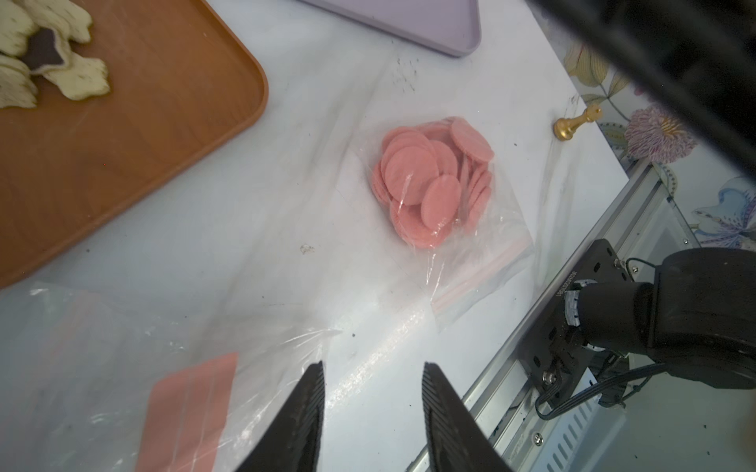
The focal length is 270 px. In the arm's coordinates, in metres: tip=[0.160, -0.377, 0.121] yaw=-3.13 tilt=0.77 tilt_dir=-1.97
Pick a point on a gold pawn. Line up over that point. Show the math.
Gold pawn: pixel (573, 122)
Where the gripper would land: (319, 335)
Error right in the picture ≈ 0.306 m
Error up in the picture ≈ 0.224 m
Picture right, in the arm's axes = (cos(yaw), sin(yaw)) = (cos(-3.13), sin(-3.13)) = (-1.000, -0.012)
Picture up, in the arm's axes = (-sin(yaw), cos(yaw)) = (0.012, -1.000)
Move = error right × picture right + error up × picture up = 0.306 × (-1.000, -0.012) + 0.224 × (0.012, -1.000) = (-0.303, -0.228) m
New position = tip + move = (0.160, -0.377) + (-0.303, -0.228) = (-0.143, -0.605) m
Distance to move = √((-0.303)² + (-0.228)²) = 0.379 m
Lined up already (within 0.02 m)? 0.379 ≥ 0.02, so no
